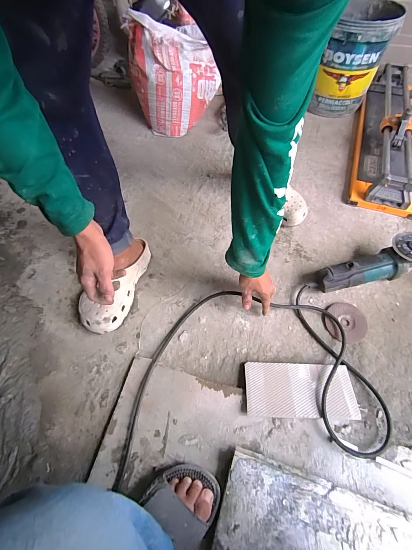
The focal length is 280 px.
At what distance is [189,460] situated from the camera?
546 millimetres

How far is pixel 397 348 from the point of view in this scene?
0.658m

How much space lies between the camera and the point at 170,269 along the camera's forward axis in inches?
30.31

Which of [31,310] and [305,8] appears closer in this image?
[305,8]

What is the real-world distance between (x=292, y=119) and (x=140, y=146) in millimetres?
874

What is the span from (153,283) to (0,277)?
382 mm

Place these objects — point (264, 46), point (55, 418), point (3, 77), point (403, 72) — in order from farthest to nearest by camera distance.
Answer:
point (403, 72) → point (55, 418) → point (3, 77) → point (264, 46)

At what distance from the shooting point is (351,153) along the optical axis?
978 mm

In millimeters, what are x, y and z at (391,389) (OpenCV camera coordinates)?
(400, 244, 614)

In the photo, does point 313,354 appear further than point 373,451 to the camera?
Yes

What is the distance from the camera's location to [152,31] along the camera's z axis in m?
0.851

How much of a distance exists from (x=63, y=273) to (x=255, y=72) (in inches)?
26.65

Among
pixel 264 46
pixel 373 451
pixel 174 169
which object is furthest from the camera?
pixel 174 169

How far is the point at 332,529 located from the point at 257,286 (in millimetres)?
414

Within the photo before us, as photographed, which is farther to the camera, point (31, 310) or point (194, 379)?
point (31, 310)

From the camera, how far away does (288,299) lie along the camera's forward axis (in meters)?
0.714

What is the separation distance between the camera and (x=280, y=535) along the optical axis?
1.574ft

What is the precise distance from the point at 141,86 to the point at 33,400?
102.6cm

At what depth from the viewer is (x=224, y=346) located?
661mm

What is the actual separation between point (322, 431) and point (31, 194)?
2.132 ft

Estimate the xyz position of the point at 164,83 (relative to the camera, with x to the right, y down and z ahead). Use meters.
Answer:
(-0.145, -0.670, 0.954)

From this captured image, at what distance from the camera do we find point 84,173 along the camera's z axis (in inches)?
20.73

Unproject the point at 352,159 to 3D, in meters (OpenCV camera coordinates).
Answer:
(0.513, -0.406, 0.951)
